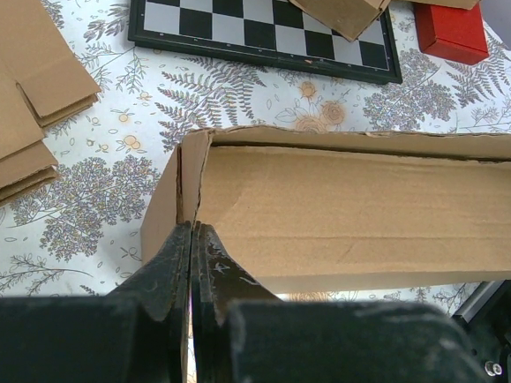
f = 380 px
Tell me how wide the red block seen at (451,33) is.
That'd be about 9.0cm.
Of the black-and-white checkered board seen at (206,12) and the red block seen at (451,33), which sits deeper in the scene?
The more distant is the red block.
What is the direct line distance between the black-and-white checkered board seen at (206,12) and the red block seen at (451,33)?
I get 32.5cm.
